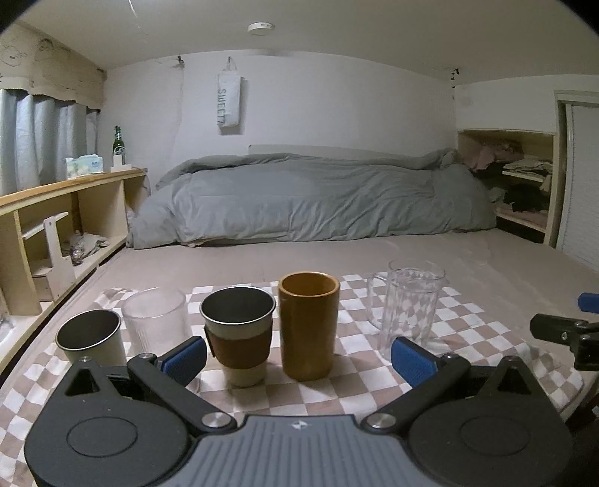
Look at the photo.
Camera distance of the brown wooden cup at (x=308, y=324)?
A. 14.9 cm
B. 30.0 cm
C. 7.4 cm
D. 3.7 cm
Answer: B
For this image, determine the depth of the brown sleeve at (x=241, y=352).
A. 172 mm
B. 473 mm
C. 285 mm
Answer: C
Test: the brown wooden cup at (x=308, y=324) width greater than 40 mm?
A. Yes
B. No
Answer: A
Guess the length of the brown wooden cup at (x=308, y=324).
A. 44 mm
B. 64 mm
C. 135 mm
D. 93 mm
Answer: C
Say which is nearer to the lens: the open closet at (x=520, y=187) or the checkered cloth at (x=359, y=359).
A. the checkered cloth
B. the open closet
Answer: A
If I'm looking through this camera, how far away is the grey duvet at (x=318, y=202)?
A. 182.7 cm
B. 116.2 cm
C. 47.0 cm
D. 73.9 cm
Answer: B
